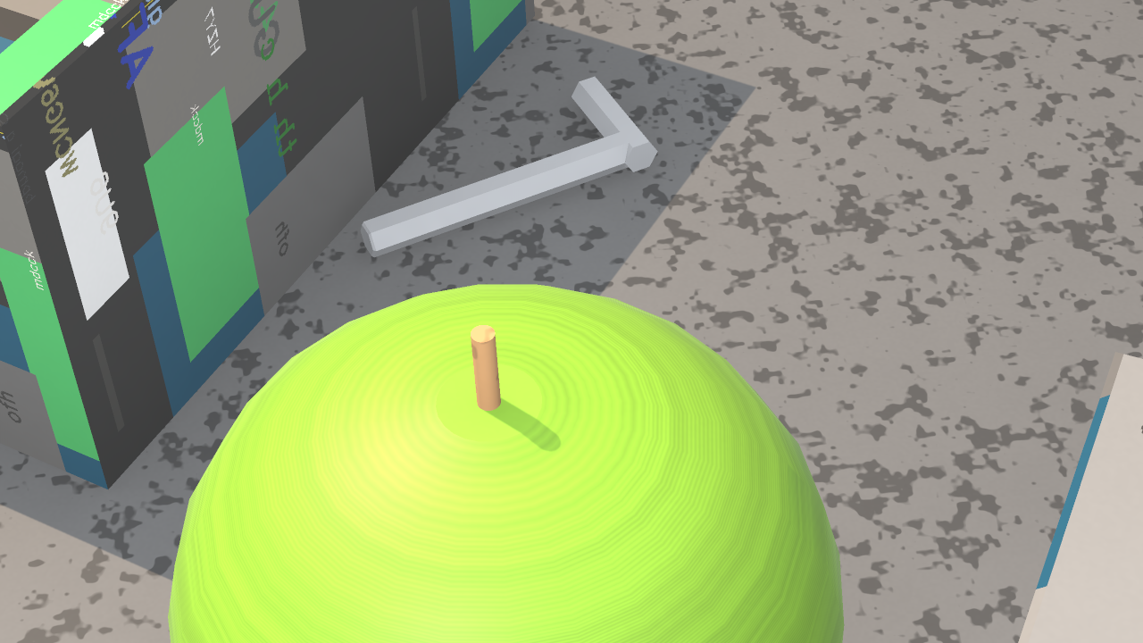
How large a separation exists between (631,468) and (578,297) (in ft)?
0.098

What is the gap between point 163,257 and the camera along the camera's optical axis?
29.9 centimetres

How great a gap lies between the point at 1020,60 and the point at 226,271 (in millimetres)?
149

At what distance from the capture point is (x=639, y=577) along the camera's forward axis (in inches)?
8.23

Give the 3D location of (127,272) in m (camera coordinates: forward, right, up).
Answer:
(0.292, -0.062, 0.007)

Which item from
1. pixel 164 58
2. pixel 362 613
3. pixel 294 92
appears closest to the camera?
pixel 362 613

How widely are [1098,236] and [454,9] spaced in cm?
11.4

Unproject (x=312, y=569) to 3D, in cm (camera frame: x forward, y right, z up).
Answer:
(21.1, -2.6, -2.5)

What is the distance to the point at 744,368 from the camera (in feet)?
1.048

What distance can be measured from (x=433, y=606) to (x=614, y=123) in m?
0.161

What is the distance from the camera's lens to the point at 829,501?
0.300 meters

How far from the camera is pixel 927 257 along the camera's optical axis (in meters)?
0.336

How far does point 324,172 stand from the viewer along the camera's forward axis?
1.091 feet

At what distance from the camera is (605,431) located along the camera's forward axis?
21.7 centimetres

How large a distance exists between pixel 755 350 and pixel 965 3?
99mm

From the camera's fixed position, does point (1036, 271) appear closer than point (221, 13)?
No

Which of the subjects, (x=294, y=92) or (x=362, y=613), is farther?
(x=294, y=92)

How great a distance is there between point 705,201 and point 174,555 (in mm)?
108

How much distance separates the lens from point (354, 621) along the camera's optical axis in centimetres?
20.8

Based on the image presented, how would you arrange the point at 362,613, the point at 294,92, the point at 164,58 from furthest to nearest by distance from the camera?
1. the point at 294,92
2. the point at 164,58
3. the point at 362,613

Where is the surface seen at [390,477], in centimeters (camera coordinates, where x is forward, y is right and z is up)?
(21.3, -1.9, -1.6)

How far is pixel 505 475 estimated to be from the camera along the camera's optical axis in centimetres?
21.2

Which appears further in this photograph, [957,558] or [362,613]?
[957,558]
